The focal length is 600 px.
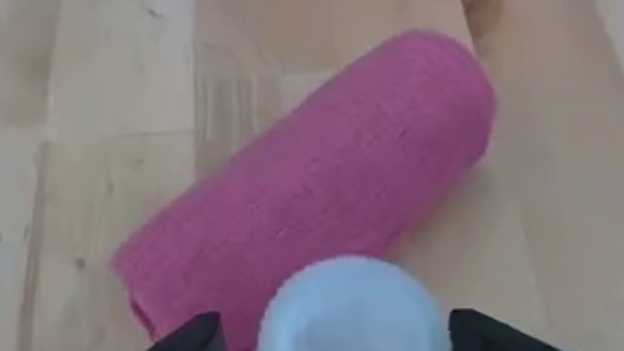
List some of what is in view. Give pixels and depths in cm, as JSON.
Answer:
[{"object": "pink roll-like tube", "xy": [324, 184], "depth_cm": 13.8}]

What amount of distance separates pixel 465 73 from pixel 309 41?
0.065 m

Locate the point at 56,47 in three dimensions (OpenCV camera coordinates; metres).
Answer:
(-0.086, -0.043, 0.201)

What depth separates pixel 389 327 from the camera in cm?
9.7

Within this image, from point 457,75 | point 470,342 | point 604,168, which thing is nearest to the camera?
point 470,342

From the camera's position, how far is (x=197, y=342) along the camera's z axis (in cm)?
8.7

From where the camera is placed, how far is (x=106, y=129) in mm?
185

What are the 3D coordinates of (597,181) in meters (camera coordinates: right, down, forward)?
(0.084, 0.002, 0.182)

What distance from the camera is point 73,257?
16.3cm

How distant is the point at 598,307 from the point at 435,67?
0.254 feet

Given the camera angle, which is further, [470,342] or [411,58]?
[411,58]

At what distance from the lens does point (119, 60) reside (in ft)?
0.654

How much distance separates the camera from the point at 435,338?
9.8 cm

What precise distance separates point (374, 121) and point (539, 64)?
8.6 centimetres

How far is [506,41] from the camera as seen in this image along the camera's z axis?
0.688 ft

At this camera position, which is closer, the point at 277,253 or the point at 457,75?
the point at 277,253

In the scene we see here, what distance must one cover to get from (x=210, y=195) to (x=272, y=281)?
1.01 inches

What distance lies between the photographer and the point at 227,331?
0.123 meters
